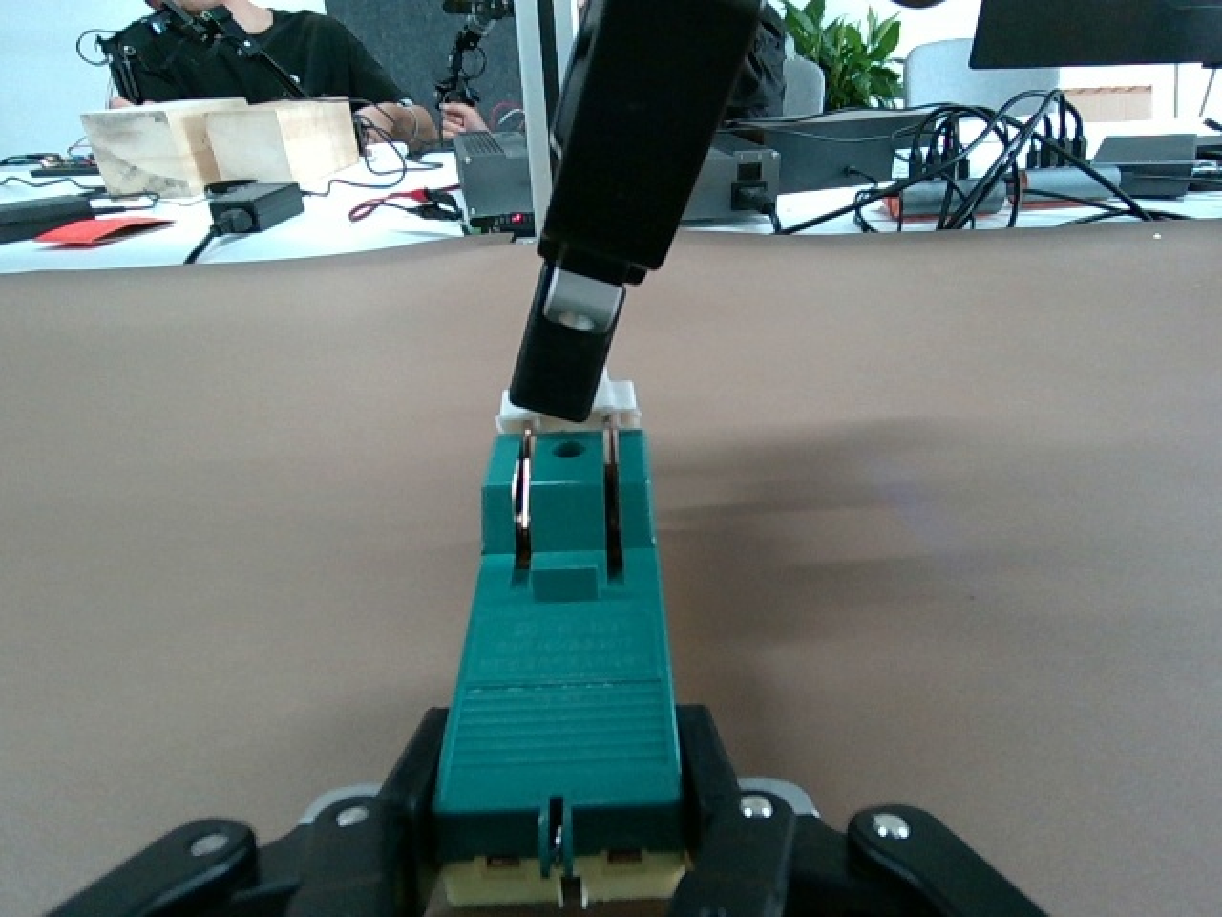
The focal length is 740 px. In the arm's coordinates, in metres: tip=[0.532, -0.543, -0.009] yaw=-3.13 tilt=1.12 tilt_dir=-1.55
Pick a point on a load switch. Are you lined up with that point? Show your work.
Load switch: pixel (568, 629)
Going straight down, the gripper lands at: (570, 746)
Offset right in the picture ~ 0.001 m
Offset up in the picture ~ 0.004 m
Picture right, in the arm's axes = (cos(yaw), sin(yaw)) = (cos(-3.13), sin(-3.13)) = (-1.000, -0.012)
Picture up, in the arm's axes = (-sin(yaw), cos(yaw)) = (0.012, -1.000)
Move = offset right * picture right + offset up * picture up = 0.001 * (-1.000, -0.012) + 0.004 * (0.012, -1.000) = (-0.001, -0.004) m
Goal = tip + move = (0.532, -0.543) + (-0.001, -0.004) = (0.531, -0.547) m
Distance to move = sqrt((-0.001)**2 + (-0.004)**2) = 0.004 m
Lined up (within 0.02 m)? 0.004 < 0.02, so yes
